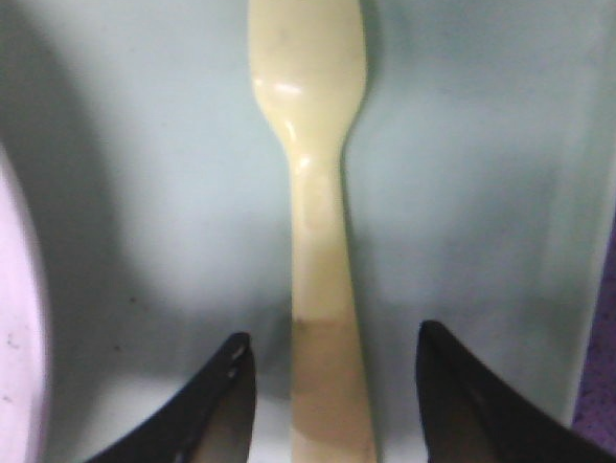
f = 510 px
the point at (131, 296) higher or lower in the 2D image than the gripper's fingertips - Higher.
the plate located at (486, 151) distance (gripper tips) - 2.4 inches.
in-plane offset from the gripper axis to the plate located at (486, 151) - Right 1.4 inches and up 1.7 inches.
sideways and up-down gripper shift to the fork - Left 0.3 inches and up 2.5 inches.
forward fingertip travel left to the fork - 1.0 inches.
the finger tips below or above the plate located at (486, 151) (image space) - Below.
